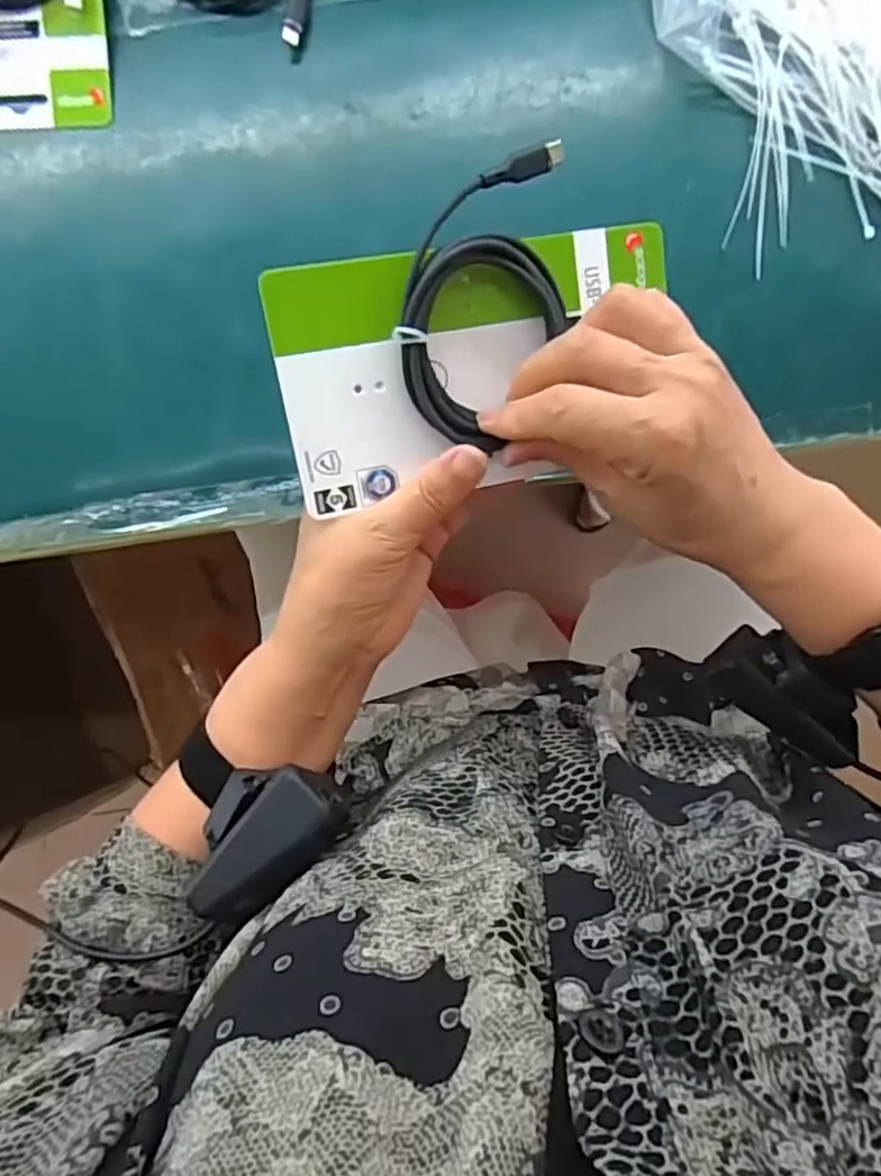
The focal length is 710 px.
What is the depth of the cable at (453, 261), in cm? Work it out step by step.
Endpoints: (562, 144), (417, 412)
True size ~ 12.8 cm
Size in the image = sqrt((562 - 417)**2 + (412 - 144)**2) = 305 px
Distance = focal length * true size / size in the image = 710 * 12.8 / 305 = 29.8 cm
